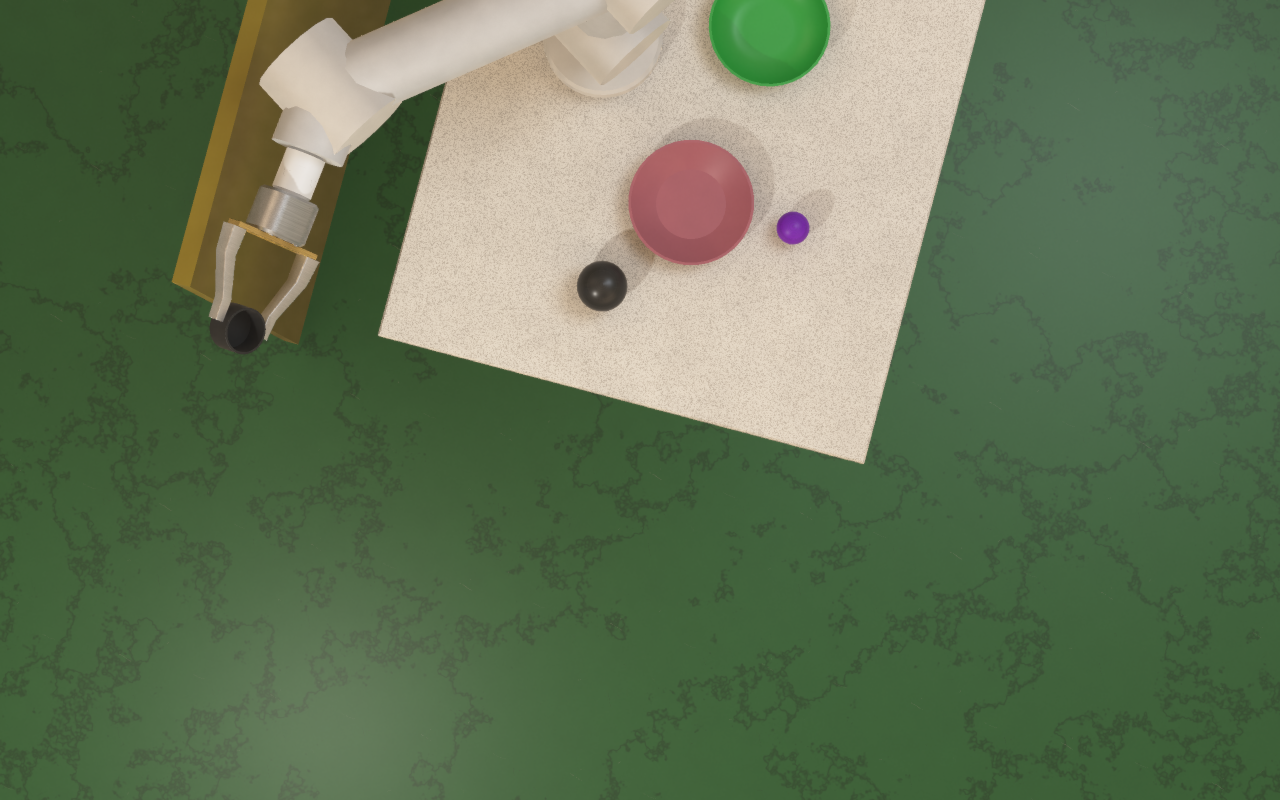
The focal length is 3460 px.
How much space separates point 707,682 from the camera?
15.631ft

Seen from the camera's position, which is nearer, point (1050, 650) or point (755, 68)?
point (755, 68)

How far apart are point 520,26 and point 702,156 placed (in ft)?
1.357

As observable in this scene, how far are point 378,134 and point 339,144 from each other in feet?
4.061

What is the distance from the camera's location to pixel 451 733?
187.49 inches

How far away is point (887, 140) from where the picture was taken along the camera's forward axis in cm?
389.6

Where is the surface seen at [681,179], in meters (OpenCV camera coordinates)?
(0.047, -0.248, 3.890)

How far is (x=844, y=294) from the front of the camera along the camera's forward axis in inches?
153.12

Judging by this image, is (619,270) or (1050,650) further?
(1050,650)

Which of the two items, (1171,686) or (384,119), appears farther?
(1171,686)

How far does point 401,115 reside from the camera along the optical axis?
4.794 meters

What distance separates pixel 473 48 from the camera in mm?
3542

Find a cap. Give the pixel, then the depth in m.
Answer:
(239, 329), 3.602 m

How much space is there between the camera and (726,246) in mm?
3871

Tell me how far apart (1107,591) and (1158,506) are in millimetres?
137

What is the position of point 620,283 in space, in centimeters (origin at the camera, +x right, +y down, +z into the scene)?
(-2.2, -12.9, 384.2)

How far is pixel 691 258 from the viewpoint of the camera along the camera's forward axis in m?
3.871

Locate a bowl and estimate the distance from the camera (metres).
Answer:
(769, 38), 3.896 metres

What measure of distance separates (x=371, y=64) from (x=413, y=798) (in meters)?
1.499
